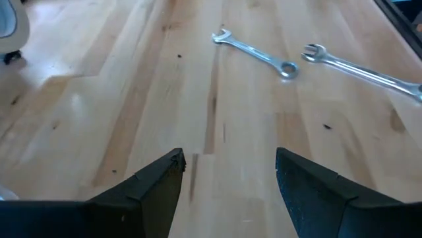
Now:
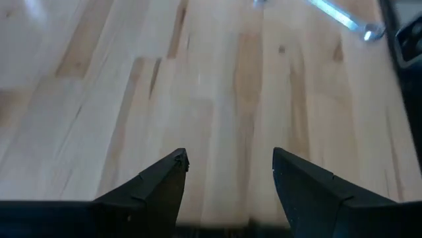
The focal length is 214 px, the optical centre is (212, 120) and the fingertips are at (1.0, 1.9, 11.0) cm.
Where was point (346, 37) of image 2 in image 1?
[398, 102]
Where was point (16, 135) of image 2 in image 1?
out of view
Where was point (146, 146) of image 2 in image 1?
out of view
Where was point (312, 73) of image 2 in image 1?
[372, 150]
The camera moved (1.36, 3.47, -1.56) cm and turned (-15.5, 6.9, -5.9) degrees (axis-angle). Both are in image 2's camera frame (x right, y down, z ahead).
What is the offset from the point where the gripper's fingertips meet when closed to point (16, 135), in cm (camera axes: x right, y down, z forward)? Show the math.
In image 1: out of view, so can't triangulate
Depth by eye ≈ 18.8 cm
Right of the camera ≈ -17.4 cm
Down from the camera ≈ 1.3 cm
Offset = (right, down, depth) - fingertips = (-17.4, 1.3, 18.8) - (1.0, 1.9, 11.0) = (-18.4, -0.6, 7.8) cm
If I closed now, would that point be between the fingertips? no
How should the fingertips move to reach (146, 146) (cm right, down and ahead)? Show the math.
In image 1: out of view, so can't triangulate
Depth by eye ≈ 18.8 cm
Right of the camera = (x - centre x) × depth / focal length = (146 - 212) × 18.8 / 214 = -5.8 cm
Down from the camera = (y - centre y) × depth / focal length = (146 - 120) × 18.8 / 214 = 2.3 cm
Offset = (right, down, depth) - fingertips = (-5.8, 2.3, 18.8) - (1.0, 1.9, 11.0) = (-6.8, 0.4, 7.8) cm
If I closed now, would that point be between the fingertips? no
